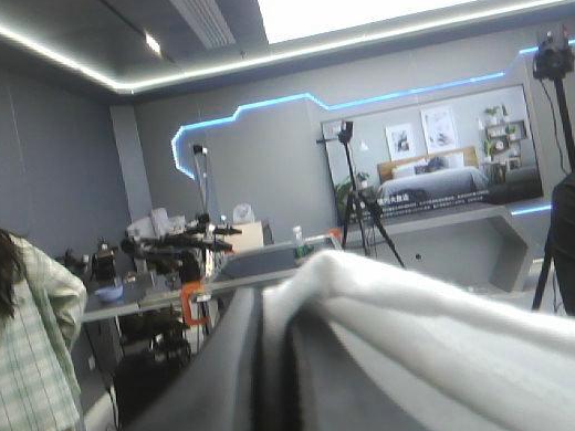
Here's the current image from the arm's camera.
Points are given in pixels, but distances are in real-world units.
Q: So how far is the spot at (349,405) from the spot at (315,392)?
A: ~0.005 meters
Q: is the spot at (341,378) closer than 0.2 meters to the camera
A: Yes.
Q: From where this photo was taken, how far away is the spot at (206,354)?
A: Roughly 0.089 meters from the viewpoint.
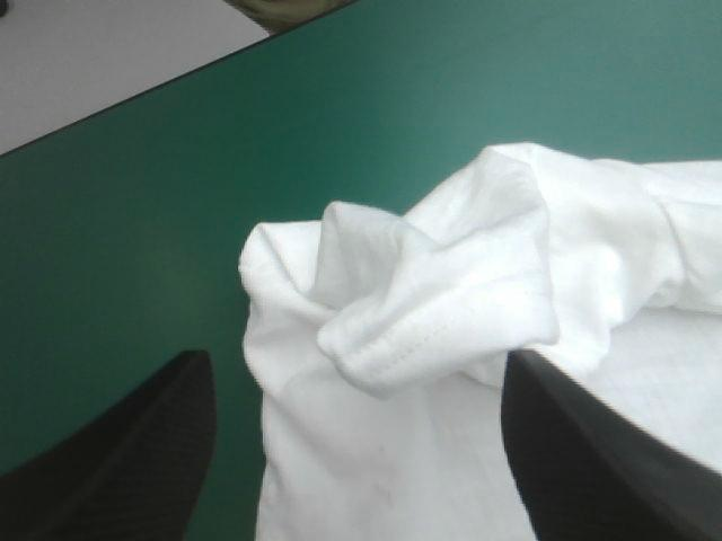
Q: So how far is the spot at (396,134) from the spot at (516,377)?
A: ~0.156 meters
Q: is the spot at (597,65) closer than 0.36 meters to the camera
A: Yes.
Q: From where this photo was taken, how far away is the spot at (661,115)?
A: Roughly 0.218 meters from the viewpoint.
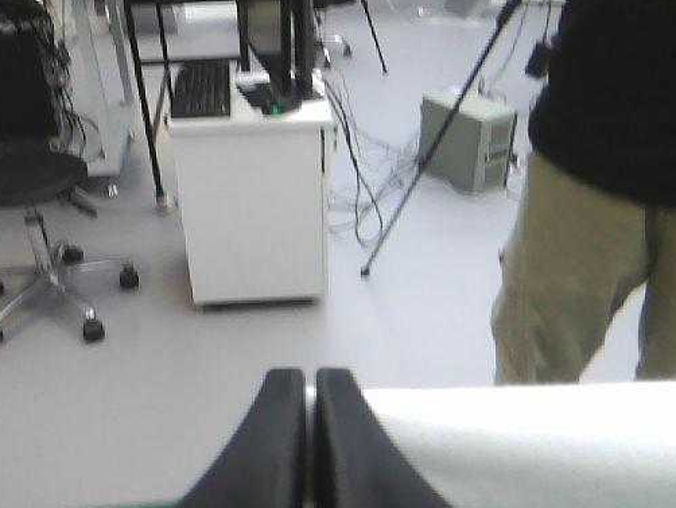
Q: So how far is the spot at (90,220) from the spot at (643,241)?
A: ~1.823 meters
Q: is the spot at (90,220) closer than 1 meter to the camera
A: No.
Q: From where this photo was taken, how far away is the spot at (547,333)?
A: Roughly 0.843 meters from the viewpoint.
